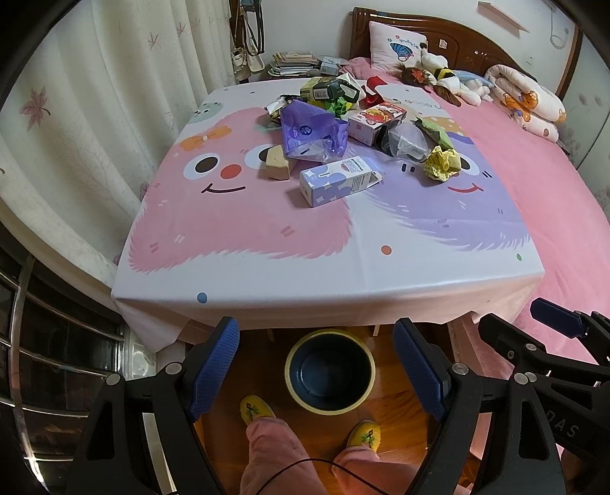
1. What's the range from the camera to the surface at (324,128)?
12.6 inches
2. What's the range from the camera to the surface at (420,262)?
9.7 inches
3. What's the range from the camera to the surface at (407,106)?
17.8 inches
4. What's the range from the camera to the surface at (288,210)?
11.1 inches
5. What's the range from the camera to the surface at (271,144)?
13.9 inches
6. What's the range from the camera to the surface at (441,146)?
14.3 inches
